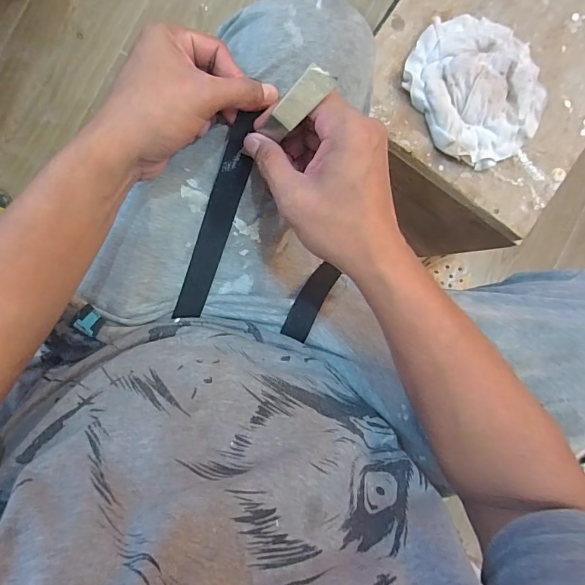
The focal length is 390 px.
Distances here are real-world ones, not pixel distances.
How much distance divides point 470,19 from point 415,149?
0.572 ft

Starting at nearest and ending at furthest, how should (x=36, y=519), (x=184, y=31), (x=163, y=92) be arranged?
(x=36, y=519) → (x=163, y=92) → (x=184, y=31)

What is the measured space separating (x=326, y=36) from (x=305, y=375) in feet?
0.87

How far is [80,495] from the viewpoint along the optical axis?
0.20 meters

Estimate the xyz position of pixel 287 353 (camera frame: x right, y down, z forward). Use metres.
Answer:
(-0.007, 0.053, 0.344)

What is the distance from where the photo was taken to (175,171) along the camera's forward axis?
309 mm

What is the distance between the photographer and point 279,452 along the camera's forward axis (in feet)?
0.87

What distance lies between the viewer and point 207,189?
12.26 inches

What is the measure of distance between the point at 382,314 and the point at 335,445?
10.1 cm

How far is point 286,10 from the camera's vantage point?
29.2 centimetres

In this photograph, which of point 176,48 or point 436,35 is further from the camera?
point 436,35

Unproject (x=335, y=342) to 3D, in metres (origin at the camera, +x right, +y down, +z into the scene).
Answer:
(0.038, 0.047, 0.380)

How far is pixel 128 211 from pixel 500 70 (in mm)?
481

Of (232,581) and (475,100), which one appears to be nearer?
(232,581)

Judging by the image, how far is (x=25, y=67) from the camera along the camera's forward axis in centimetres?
69.9

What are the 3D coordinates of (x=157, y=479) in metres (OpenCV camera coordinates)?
(-0.083, 0.112, 0.229)

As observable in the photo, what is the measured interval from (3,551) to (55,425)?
0.11 metres

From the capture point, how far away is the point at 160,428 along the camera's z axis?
0.25m

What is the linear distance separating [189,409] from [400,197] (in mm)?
488

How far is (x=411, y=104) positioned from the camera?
496 millimetres

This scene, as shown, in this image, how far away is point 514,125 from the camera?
0.51 metres

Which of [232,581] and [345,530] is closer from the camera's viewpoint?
[232,581]

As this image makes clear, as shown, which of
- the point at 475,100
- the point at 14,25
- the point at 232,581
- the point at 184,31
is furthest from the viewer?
the point at 14,25
